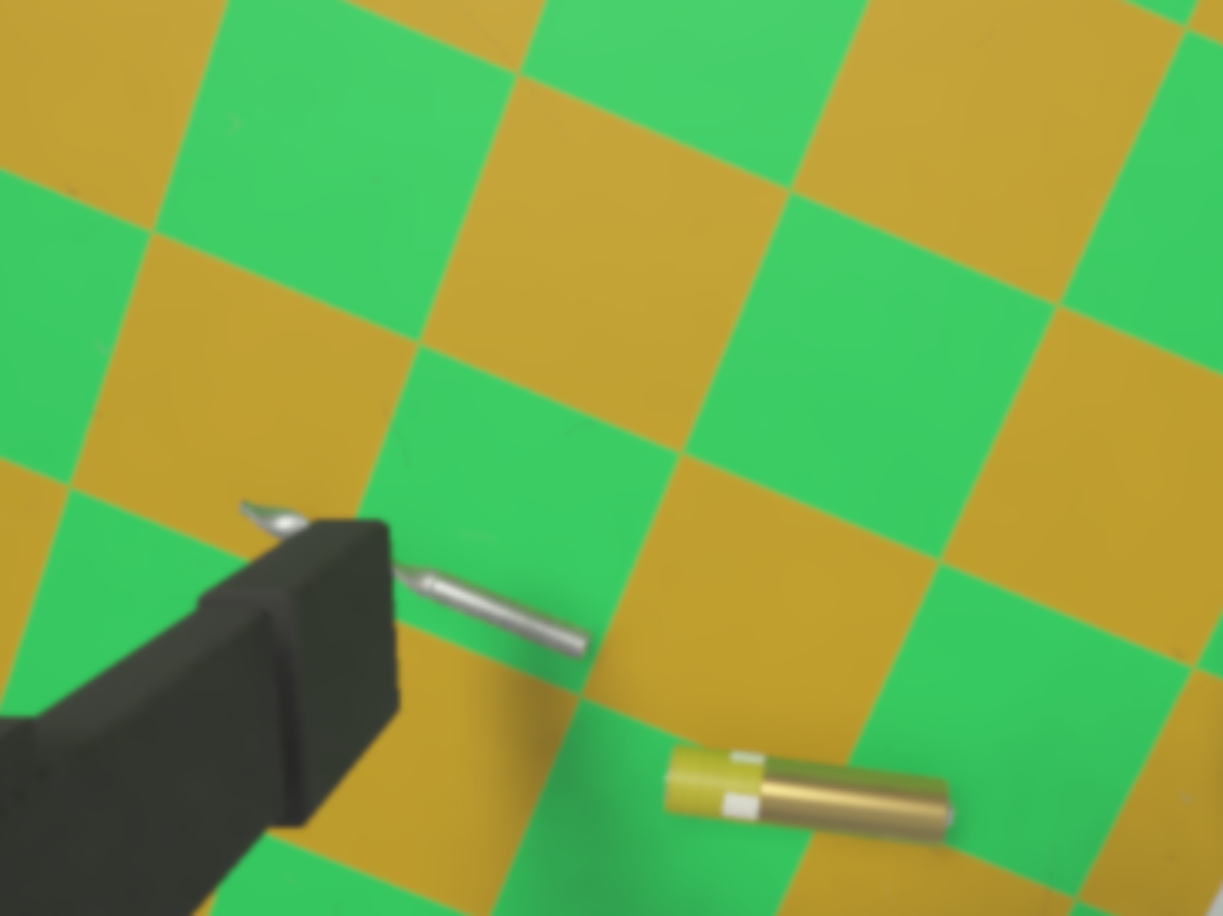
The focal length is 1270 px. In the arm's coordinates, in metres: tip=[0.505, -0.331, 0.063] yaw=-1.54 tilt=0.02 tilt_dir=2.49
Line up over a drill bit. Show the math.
Drill bit: at (452, 593)
Spot straight below the gripper: (838, 515)
Offset right in the image ≈ -0.060 m
Offset up in the image ≈ -0.012 m
Image right, in the arm's axes = (cos(yaw), sin(yaw)) = (cos(-1.54), sin(-1.54)) = (0.031, -1.000)
Image up, in the arm's axes = (-sin(yaw), cos(yaw)) = (1.000, 0.031)
Move = offset right × image right + offset up × image up = -0.060 × (0.031, -1.000) + (-0.012) × (1.000, 0.031) = (-0.014, 0.060) m
Goal = tip + move = (0.505, -0.331) + (-0.014, 0.060) = (0.491, -0.271) m
Distance to move = √((-0.014)² + 0.060²) = 0.062 m
Already lined up (within 0.02 m)? 0.062 ≥ 0.02, so no
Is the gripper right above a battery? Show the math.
Battery: at (806, 797)
Spot straight below the gripper: (838, 515)
Offset right in the image ≈ -0.005 m
Offset up in the image ≈ -0.043 m
Image right, in the arm's axes = (cos(yaw), sin(yaw)) = (cos(-1.54), sin(-1.54)) = (0.031, -1.000)
Image up, in the arm's axes = (-sin(yaw), cos(yaw)) = (1.000, 0.031)
Move = offset right × image right + offset up × image up = -0.005 × (0.031, -1.000) + (-0.043) × (1.000, 0.031) = (-0.043, 0.004) m
Goal = tip + move = (0.505, -0.331) + (-0.043, 0.004) = (0.462, -0.327) m
Distance to move = √((-0.043)² + 0.004²) = 0.043 m
Lined up (within 0.02 m)? 0.043 ≥ 0.02, so no
